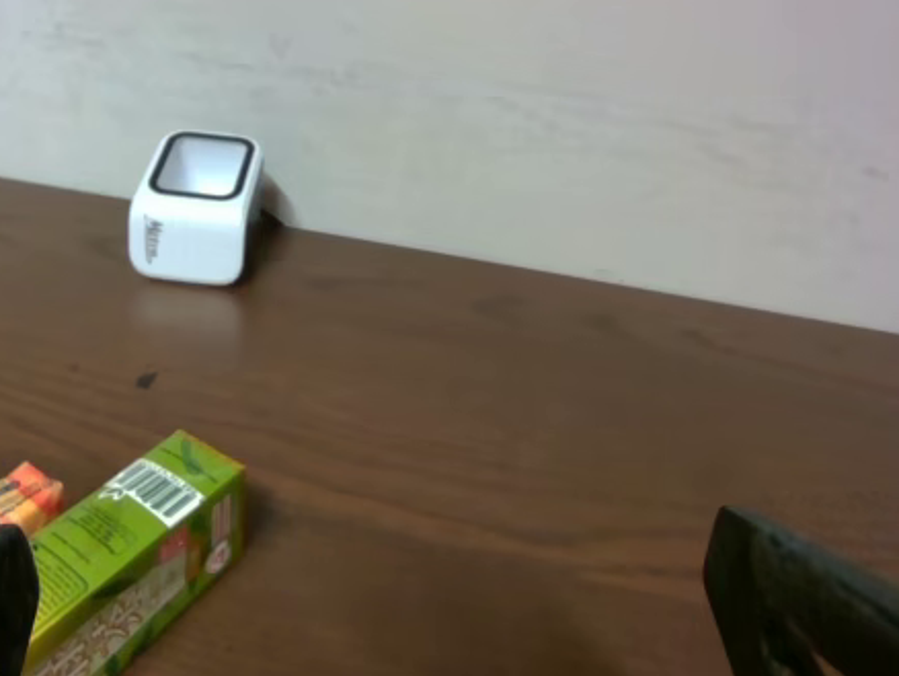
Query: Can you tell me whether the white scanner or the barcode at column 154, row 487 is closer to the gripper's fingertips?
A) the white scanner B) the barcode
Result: B
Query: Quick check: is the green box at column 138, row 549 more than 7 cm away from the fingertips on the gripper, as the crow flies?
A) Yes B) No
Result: A
